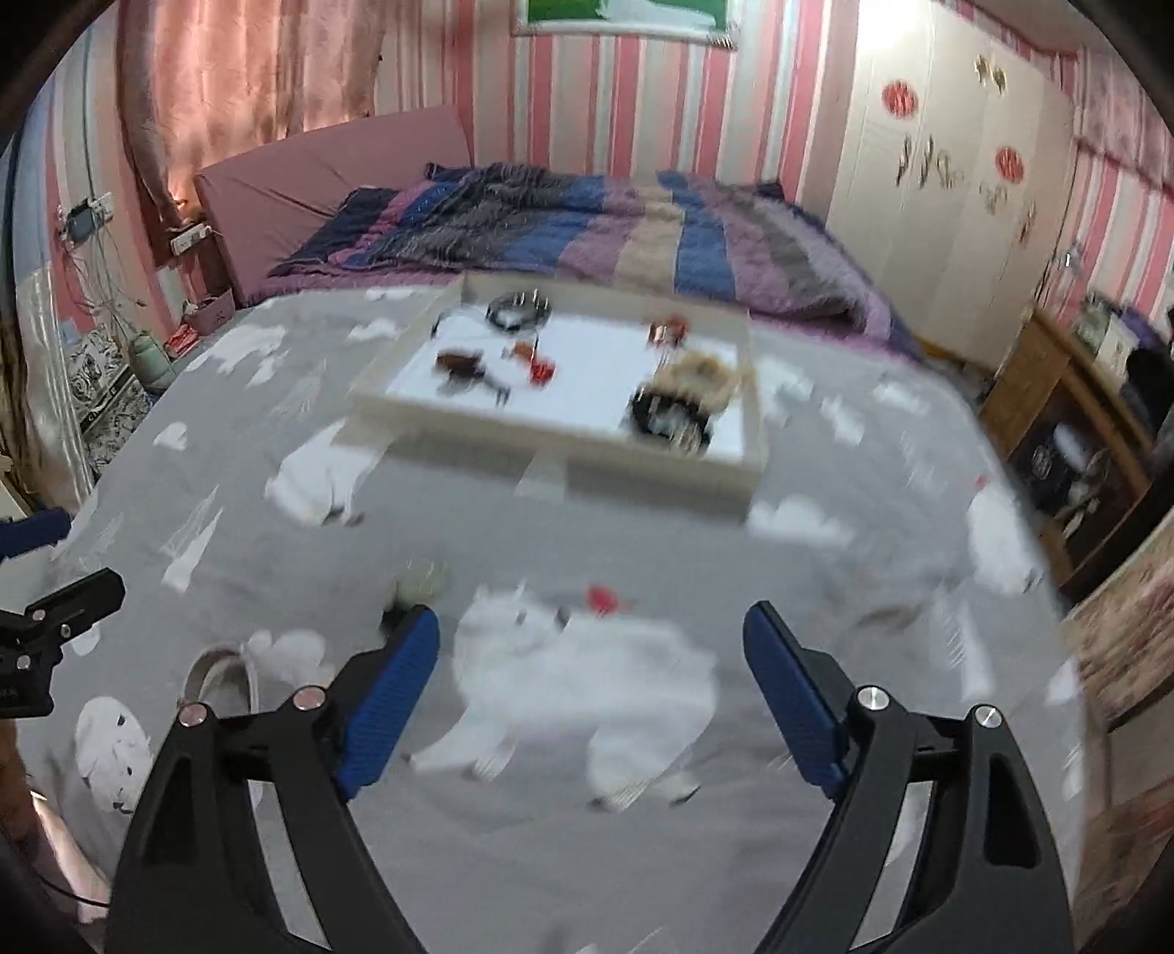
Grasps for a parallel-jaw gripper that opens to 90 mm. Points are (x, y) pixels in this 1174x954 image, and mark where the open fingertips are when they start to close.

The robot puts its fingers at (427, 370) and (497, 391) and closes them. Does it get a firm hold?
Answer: No

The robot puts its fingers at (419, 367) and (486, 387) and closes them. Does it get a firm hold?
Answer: No

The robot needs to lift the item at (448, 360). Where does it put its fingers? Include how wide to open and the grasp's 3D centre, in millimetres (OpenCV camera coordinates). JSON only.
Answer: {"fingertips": [[428, 375], [495, 358]], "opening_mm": 64, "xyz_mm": [-117, -107, 396]}

